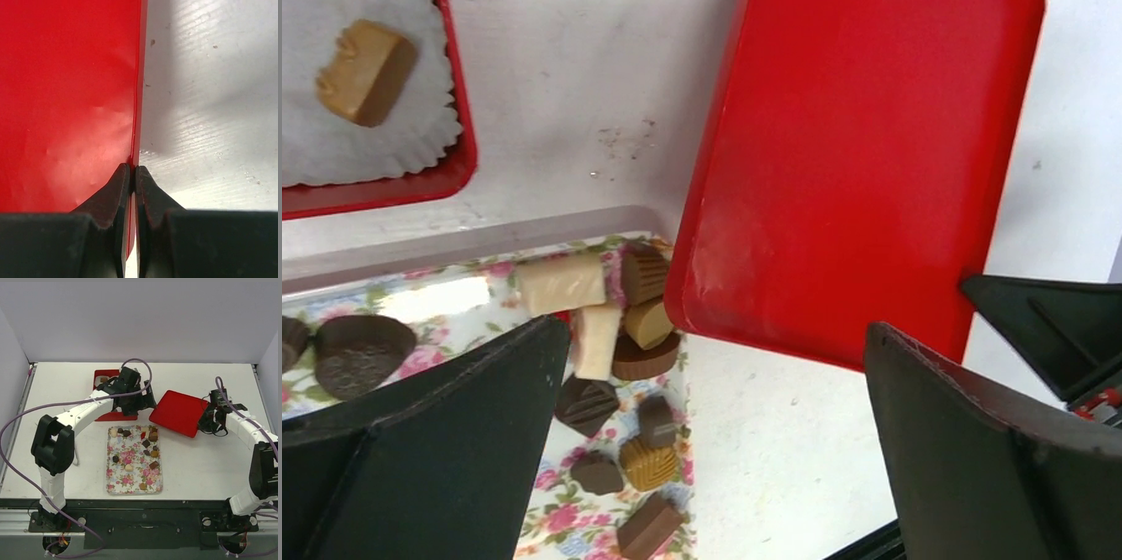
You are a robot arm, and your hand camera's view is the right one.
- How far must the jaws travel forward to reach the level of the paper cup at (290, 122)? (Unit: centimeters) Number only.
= 6
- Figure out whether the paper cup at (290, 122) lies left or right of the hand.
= left
